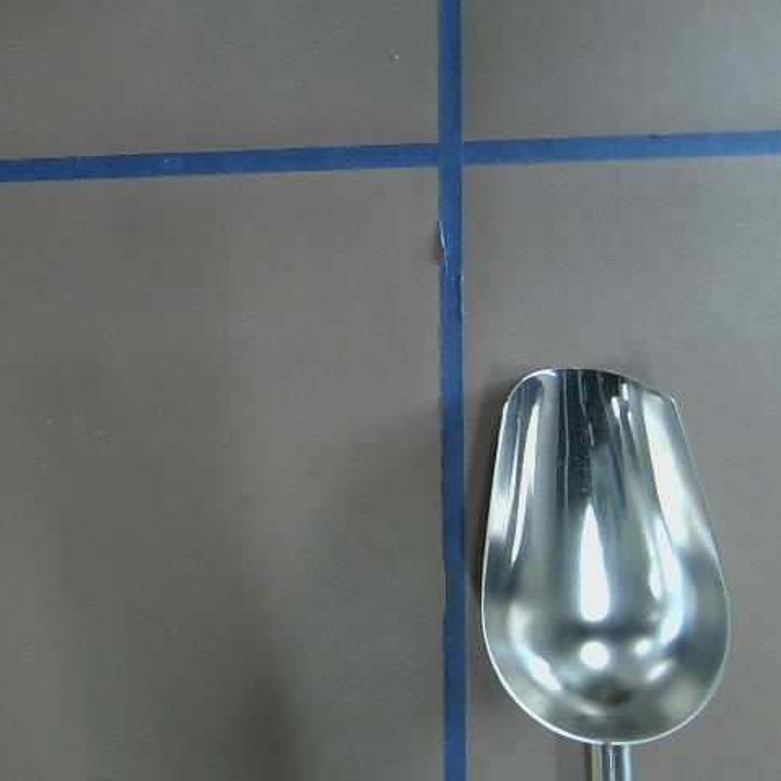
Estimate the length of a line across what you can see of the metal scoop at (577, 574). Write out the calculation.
Real size ~ 10.3 cm
Edges: (482, 574), (723, 574)
Size in the image = 723 - 482 = 241 px
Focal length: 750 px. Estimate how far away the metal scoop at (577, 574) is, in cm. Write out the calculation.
Distance = focal length * real size / size in the image = 750 * 10.3 / 241 = 32.1 cm
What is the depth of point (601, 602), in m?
0.33
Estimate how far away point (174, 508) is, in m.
0.35
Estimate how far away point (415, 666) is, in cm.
35.1
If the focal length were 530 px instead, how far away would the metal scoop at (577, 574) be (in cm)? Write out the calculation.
Distance = focal length * real size / size in the image = 530 * 10.3 / 241 = 22.7 cm
